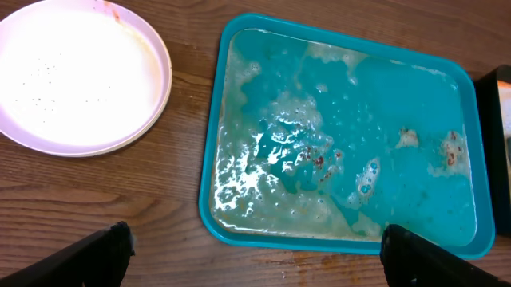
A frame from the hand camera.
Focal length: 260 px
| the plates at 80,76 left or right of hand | left |
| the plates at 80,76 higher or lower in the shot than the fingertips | higher |
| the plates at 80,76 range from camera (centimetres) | 29.9 |
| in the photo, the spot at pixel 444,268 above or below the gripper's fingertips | below |
